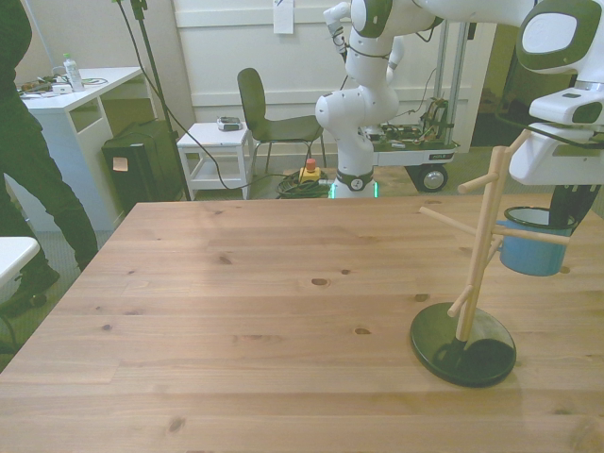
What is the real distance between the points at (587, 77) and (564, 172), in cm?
11.4
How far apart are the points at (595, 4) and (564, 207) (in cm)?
24.6
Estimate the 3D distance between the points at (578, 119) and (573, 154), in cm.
5.4
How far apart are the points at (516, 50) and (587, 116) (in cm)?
14.9
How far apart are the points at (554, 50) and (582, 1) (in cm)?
5.5
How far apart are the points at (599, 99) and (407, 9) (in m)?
0.447
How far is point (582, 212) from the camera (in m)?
0.513
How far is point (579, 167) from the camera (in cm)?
47.3
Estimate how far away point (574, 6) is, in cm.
43.5
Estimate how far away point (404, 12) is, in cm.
74.2
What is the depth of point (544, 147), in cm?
45.0
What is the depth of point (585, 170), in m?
0.476
